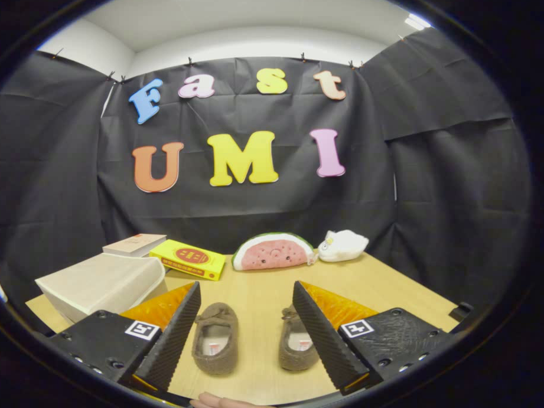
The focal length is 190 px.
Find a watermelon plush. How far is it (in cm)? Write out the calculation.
Position in the image: (273, 251)
Opposite edges: (234, 254), (311, 247)
Apparent size = √((311 − 234)² + (254 − 247)²) = 77 px
Actual size ≈ 27.8 cm
Depth = focal length × actual size ÷ apparent size = 190 × 27.8 ÷ 77 = 68.6 cm
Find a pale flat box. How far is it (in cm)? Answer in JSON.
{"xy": [134, 244], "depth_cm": 62.5}
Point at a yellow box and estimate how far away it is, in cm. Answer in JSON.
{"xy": [189, 258], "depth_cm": 60.1}
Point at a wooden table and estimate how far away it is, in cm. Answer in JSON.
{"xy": [259, 290], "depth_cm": 49.4}
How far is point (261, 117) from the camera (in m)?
0.987
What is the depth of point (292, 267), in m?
0.659
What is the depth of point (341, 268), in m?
0.583
